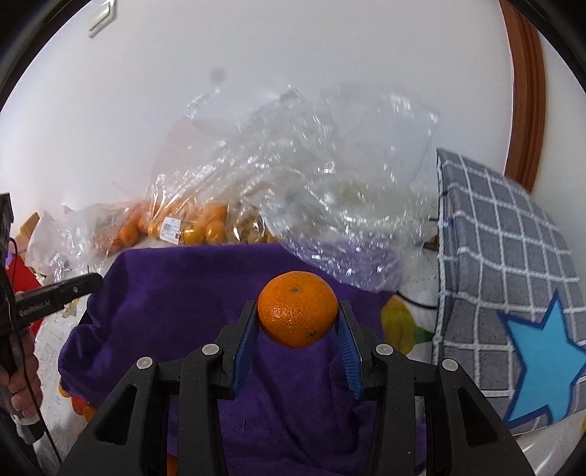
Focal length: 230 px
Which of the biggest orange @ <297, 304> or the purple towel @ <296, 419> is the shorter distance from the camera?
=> biggest orange
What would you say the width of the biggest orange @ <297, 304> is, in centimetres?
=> 3.9
